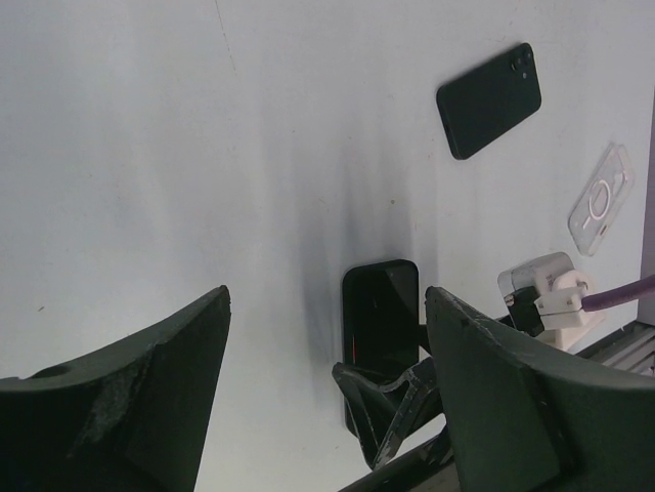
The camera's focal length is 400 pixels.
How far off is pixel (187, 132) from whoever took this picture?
9.5 inches.

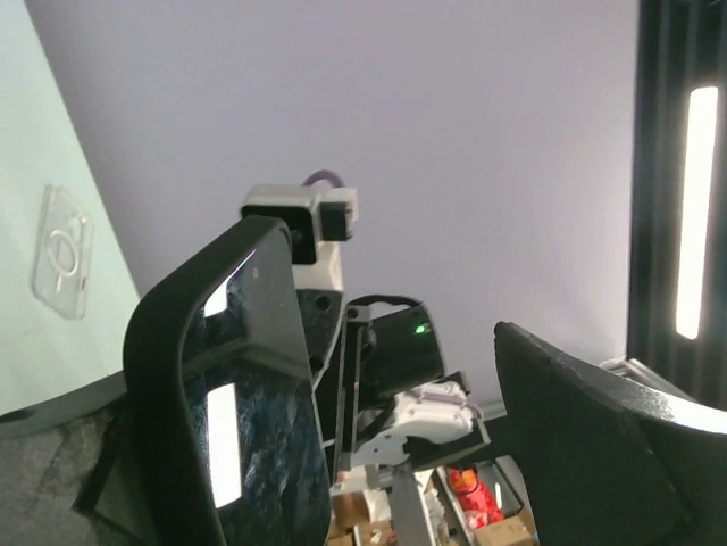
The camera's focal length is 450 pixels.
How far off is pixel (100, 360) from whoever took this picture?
21.0 inches.

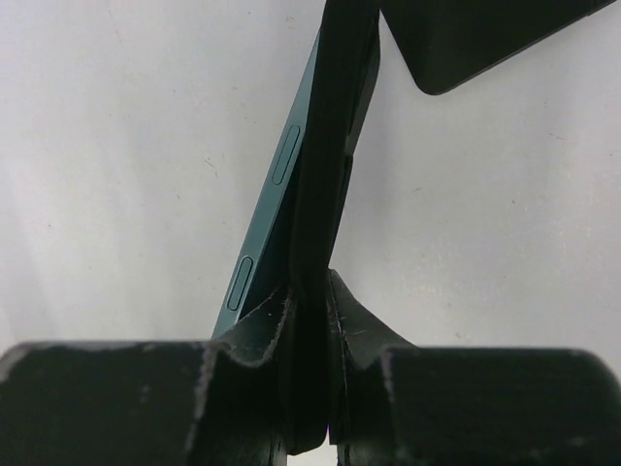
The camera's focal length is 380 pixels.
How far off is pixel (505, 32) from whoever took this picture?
7.6 inches.

